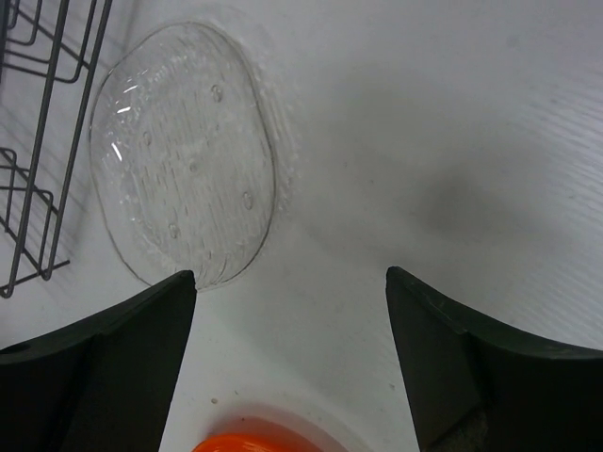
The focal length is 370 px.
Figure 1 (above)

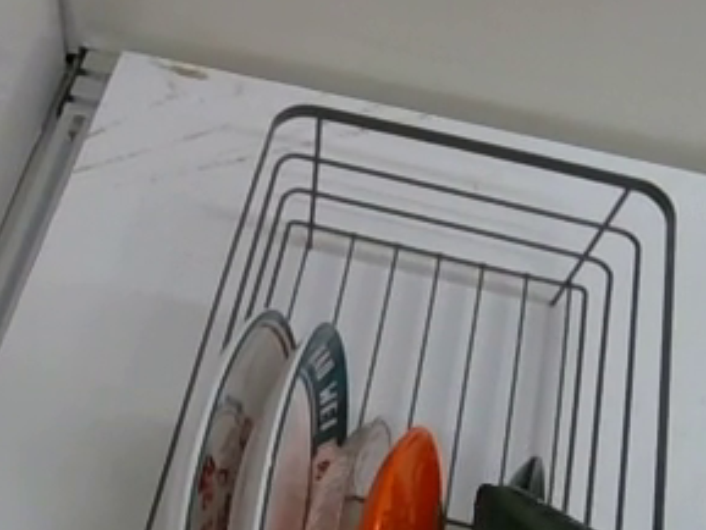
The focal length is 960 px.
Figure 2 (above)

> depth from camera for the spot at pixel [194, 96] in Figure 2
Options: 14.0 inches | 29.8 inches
29.8 inches
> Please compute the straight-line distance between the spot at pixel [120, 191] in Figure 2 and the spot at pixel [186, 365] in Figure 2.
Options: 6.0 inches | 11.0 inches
6.0 inches
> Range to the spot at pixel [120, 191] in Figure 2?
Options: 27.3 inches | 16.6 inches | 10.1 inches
27.3 inches
